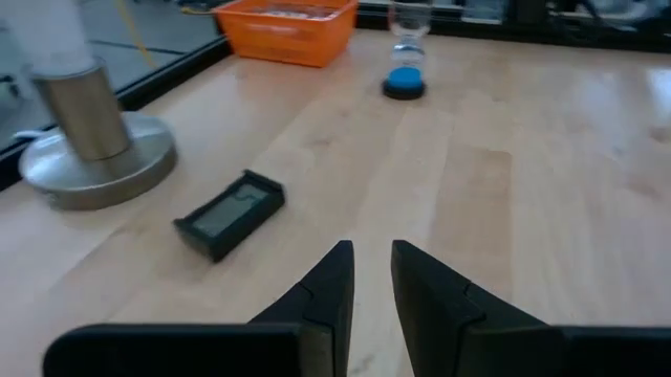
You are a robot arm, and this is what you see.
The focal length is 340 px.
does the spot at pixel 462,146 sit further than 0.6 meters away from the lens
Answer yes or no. no
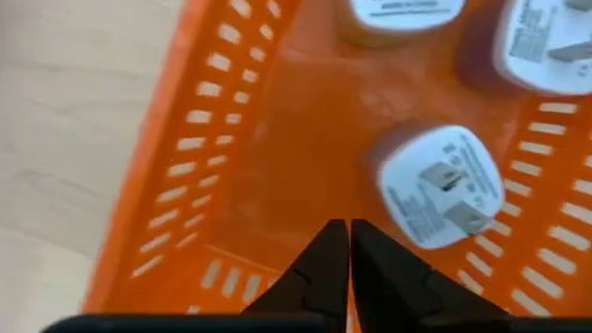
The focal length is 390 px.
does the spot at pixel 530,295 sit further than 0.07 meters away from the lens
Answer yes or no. yes
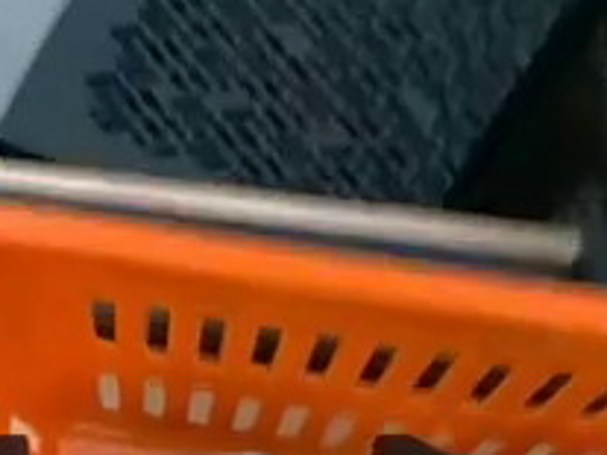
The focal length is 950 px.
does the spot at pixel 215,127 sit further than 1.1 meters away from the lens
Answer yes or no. no
